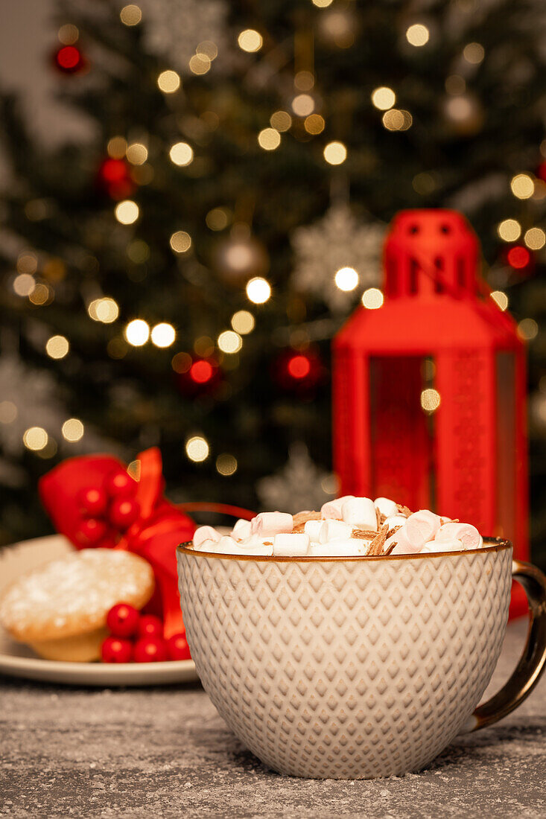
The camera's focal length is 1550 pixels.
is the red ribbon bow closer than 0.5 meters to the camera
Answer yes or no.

No.

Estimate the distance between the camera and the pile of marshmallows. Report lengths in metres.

0.495

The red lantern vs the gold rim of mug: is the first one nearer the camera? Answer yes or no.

No.

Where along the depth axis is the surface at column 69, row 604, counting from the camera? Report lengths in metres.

0.642

